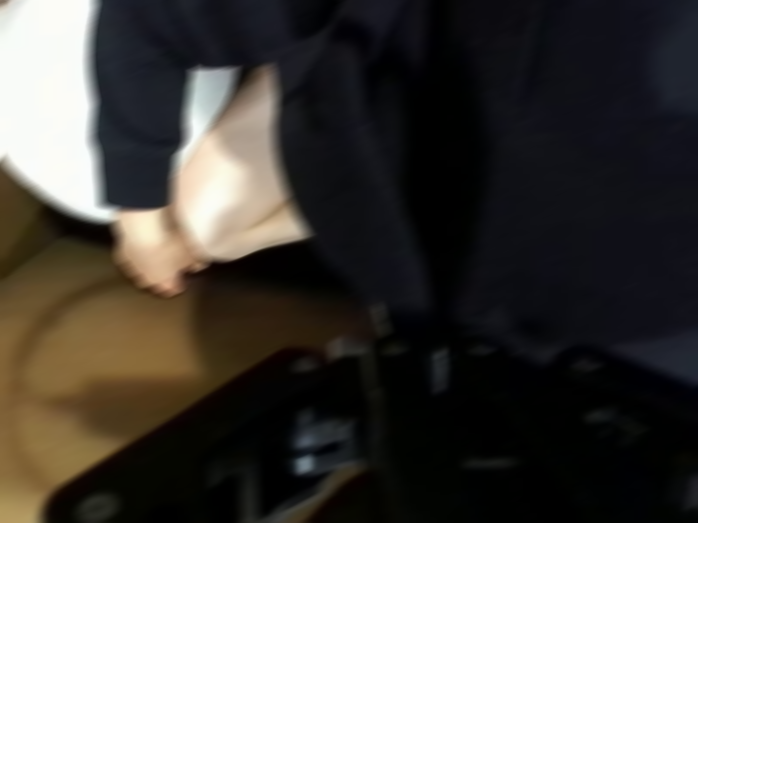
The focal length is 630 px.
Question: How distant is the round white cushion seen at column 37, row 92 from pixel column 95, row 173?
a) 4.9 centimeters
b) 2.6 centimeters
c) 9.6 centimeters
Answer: c

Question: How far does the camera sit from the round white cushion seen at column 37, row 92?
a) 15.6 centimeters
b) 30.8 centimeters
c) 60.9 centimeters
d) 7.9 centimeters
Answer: c

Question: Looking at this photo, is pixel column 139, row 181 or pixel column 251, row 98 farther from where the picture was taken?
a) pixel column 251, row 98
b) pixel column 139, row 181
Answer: a

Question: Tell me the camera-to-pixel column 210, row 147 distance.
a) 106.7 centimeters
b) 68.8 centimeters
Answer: b

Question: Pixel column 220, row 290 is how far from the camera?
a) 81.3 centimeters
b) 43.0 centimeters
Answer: a

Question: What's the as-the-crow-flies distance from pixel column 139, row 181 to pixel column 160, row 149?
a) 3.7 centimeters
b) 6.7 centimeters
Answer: a

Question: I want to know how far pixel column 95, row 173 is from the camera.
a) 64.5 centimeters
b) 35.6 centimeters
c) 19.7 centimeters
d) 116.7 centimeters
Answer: a

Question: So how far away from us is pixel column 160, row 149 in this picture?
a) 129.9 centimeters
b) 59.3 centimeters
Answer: b

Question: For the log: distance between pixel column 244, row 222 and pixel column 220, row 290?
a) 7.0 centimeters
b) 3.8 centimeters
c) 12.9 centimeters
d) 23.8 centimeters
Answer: c

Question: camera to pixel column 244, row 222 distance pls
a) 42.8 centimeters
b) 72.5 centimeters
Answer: b

